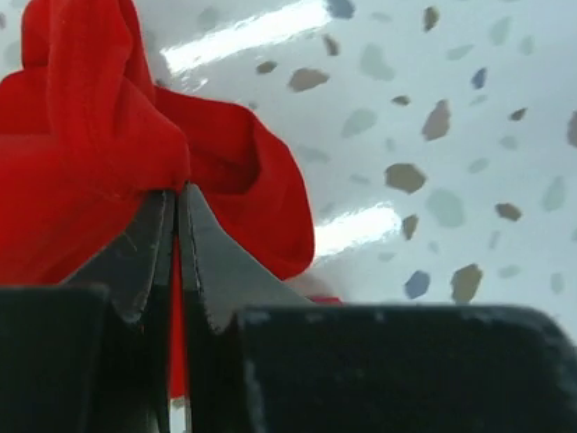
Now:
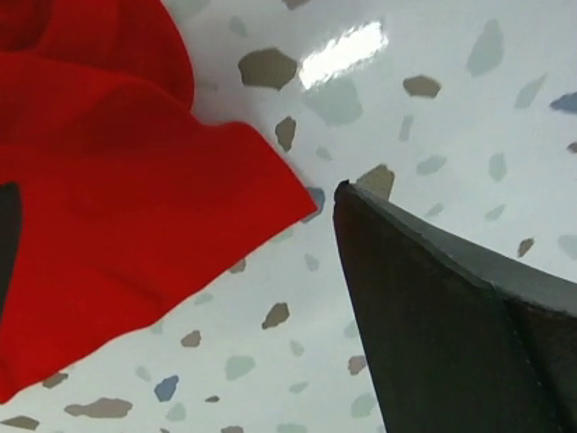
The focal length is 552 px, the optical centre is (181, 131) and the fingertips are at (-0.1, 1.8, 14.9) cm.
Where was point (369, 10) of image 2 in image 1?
[479, 152]
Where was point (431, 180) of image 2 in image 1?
[508, 283]
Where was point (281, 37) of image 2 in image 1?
[417, 158]
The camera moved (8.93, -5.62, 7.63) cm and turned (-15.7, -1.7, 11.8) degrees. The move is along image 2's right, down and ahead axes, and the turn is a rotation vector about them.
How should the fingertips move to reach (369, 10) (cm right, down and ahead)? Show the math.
Same point in image 1: (479, 152)
Lens distortion: small
Corrected for the turn = (479, 152) rotated by (15.7, 1.7, -11.8) degrees = (496, -70)
Shift in x = 496 − 369 = 127 px
Pixels from centre = 496 − 181 = 315 px
Depth = (focal length × move right − pixels from centre × move ahead) ÷ shift = (552 × 8.93 − 315 × 7.63) ÷ 127 = (4929.36 − 2403.45) ÷ 127 = 2525.91 ÷ 127 = 19.9 cm
Right of the camera = (x − centre x) × depth ÷ focal length = (369 − 181) × 19.9 ÷ 552 = 6.8 cm
Down from the camera = (y − centre y) × depth ÷ focal length = (10 − 131) × 19.9 ÷ 552 = -4.4 cm
From the fingertips = (right, down, depth) − fingertips = (6.8, -4.4, 19.9) − (-0.1, 1.8, 14.9) = (6.9, -6.2, 5.0) cm
Is that point where the fingertips would close? no
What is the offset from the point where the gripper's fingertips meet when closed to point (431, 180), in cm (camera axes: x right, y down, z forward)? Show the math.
Same point in image 1: (508, 283)
Lens distortion: small
Corrected for the turn = (508, 283) rotated by (15.7, 1.7, -11.8) degrees = (532, 60)
Shift in y = 60 − 180 = -120 px
Pixels from centre = 60 − 131 = -71 px
Depth = (focal length × move down − pixels from centre × move ahead) ÷ shift = (552 × (-5.62) − (-71) × 7.63) ÷ (-120) = (-3102.24 − (-541.73)) ÷ (-120) = -2560.51 ÷ (-120) = 21.3 cm
Right of the camera = (x − centre x) × depth ÷ focal length = (431 − 181) × 21.3 ÷ 552 = 9.6 cm
Down from the camera = (y − centre y) × depth ÷ focal length = (180 − 131) × 21.3 ÷ 552 = 1.9 cm
From the fingertips = (right, down, depth) − fingertips = (9.6, 1.9, 21.3) − (-0.1, 1.8, 14.9) = (9.7, 0.1, 6.4) cm
Is that point where the fingertips would close? no
